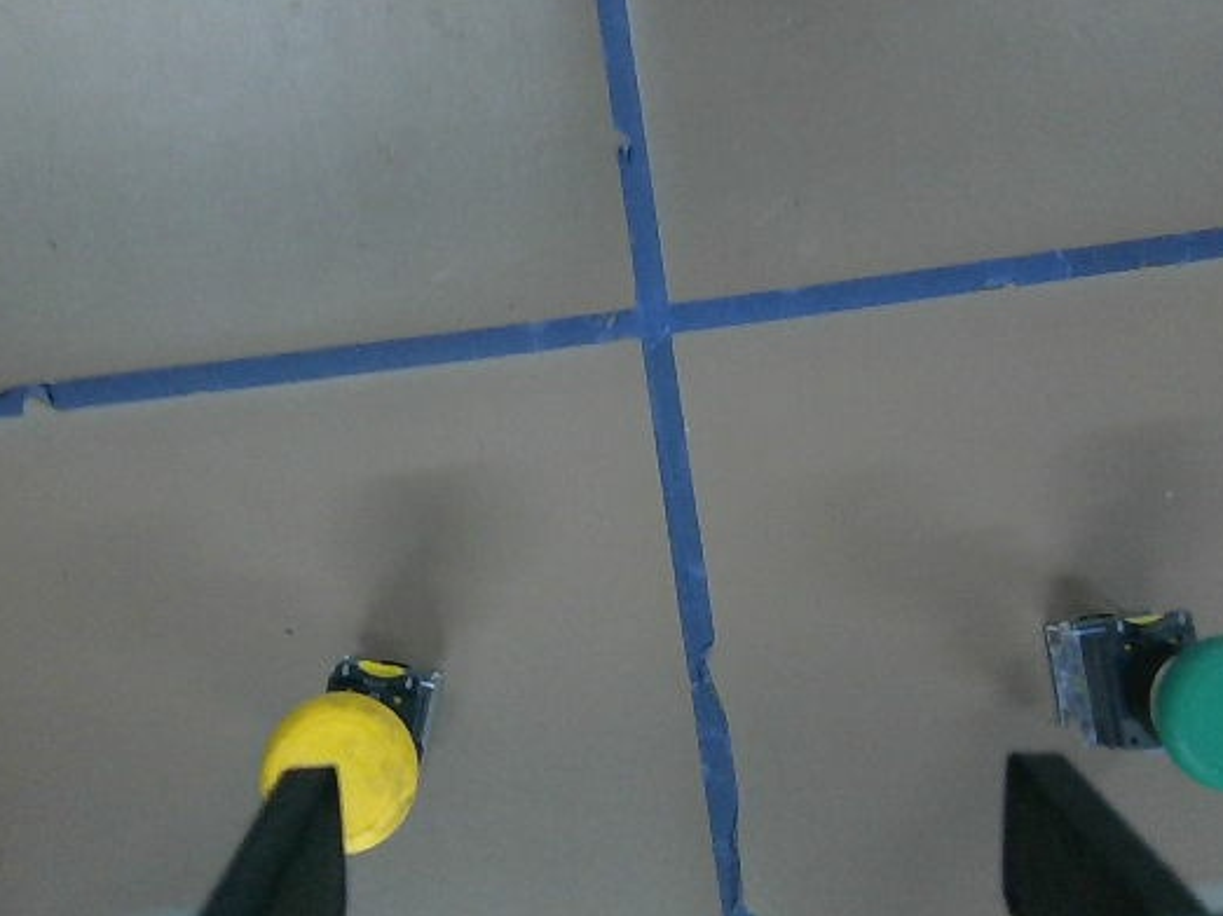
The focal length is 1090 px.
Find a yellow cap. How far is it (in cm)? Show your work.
Location: (350, 732)
Edge pixels: (284, 722), (409, 809)
Span in the image = √((409 − 284)² + (809 − 722)²) = 152 px
True span ≈ 3.8 cm
Distance = focal length × true span / span in the image = 1090 × 3.8 / 152 = 27.2 cm
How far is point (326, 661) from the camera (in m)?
0.345
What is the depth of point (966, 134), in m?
0.364
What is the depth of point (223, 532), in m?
0.349
